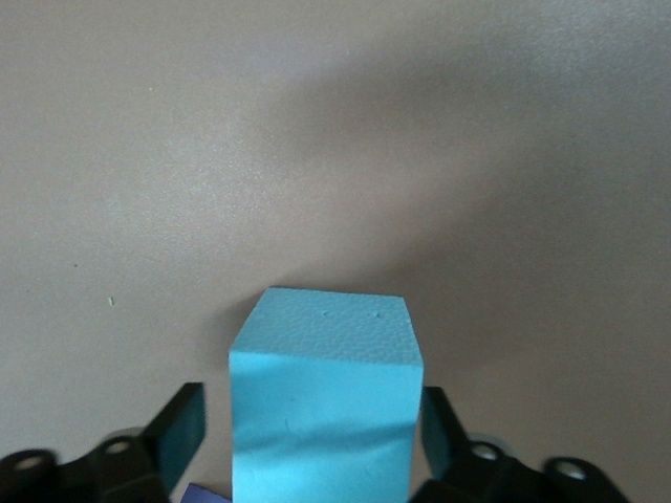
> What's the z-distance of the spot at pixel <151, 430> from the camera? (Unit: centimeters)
11.8
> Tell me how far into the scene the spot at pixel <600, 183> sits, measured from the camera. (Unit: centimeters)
16.1
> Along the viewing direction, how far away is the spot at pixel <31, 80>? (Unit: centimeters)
16.1
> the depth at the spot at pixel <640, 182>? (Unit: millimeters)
160
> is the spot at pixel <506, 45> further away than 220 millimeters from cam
No.
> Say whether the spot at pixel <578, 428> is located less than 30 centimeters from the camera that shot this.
Yes.
